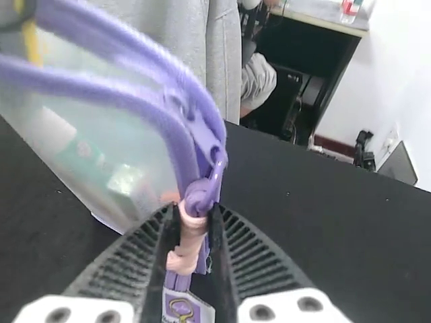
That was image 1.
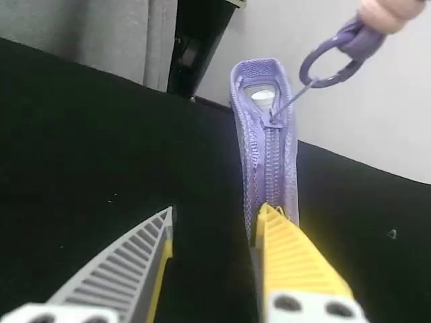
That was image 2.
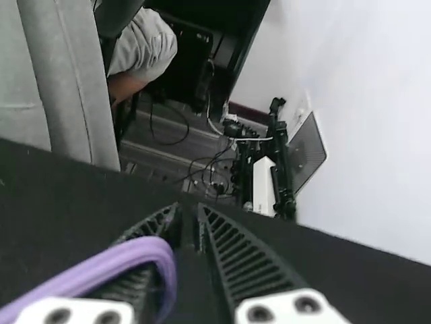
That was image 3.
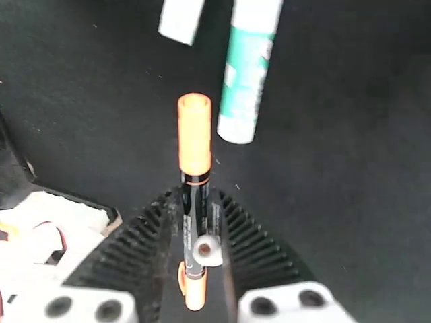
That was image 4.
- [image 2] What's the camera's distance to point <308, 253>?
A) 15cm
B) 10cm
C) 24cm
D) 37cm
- B
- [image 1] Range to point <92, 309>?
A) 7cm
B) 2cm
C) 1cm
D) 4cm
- A
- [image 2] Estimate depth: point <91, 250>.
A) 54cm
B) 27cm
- B
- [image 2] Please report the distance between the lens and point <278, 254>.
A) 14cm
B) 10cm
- B
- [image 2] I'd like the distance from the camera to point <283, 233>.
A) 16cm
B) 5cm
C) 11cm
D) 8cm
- C
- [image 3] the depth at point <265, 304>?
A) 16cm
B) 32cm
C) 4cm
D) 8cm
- D
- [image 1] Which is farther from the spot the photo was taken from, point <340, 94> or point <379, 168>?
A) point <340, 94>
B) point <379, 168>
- A
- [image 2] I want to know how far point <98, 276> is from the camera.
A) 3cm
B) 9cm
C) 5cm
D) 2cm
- B
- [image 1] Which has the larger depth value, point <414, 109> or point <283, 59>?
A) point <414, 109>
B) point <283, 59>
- B
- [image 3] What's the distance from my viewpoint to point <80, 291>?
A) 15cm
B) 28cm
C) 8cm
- C
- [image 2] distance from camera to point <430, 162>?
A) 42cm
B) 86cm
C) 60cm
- B
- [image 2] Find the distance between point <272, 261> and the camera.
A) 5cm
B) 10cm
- B
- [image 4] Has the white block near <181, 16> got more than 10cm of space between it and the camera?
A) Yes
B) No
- A
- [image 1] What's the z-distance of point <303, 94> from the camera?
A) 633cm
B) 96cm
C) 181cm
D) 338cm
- C
